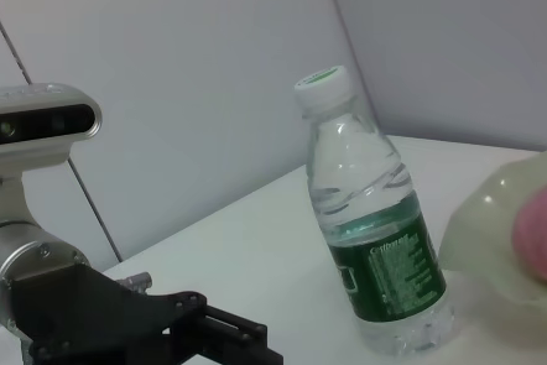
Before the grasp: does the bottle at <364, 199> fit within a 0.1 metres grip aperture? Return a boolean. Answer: True
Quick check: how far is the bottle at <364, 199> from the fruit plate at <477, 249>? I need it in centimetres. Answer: It comes to 9.6 centimetres.
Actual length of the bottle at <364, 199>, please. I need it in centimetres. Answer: That's around 17.9 centimetres.
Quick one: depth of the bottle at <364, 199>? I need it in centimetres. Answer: Roughly 42.3 centimetres.
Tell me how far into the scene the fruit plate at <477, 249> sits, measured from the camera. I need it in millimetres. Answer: Roughly 469 millimetres.
